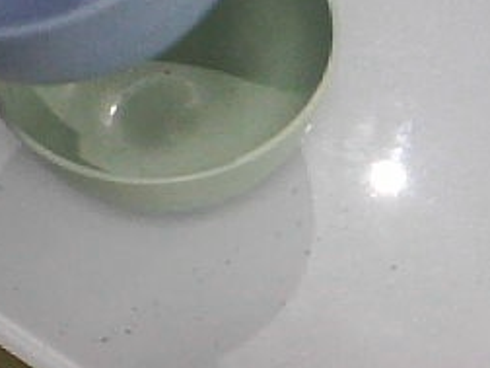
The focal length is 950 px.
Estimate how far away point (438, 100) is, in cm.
41.7
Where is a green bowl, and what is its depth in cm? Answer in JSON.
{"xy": [179, 131], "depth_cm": 40.9}
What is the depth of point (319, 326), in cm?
37.0
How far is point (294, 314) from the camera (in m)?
0.372
